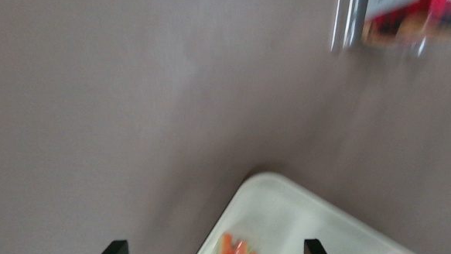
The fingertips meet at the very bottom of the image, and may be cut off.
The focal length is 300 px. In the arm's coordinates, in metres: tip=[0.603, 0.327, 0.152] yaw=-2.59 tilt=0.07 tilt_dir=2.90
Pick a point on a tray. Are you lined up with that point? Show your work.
Tray: at (304, 221)
Where the gripper would land: (221, 164)
Gap right in the picture: about 0.088 m
Gap up in the picture: about -0.068 m
Picture right, in the arm's axes = (cos(yaw), sin(yaw)) = (cos(-2.59), sin(-2.59)) = (-0.852, -0.524)
Picture up, in the arm's axes = (-sin(yaw), cos(yaw)) = (0.524, -0.852)
Move = gap right * picture right + gap up * picture up = 0.088 * (-0.852, -0.524) + (-0.068) * (0.524, -0.852) = (-0.111, 0.012) m
Target = tip + move = (0.603, 0.327) + (-0.111, 0.012) = (0.492, 0.339) m
Distance to move = sqrt((-0.111)^2 + 0.012^2) = 0.112 m
Lined up (within 0.02 m)? 0.112 >= 0.02, so no
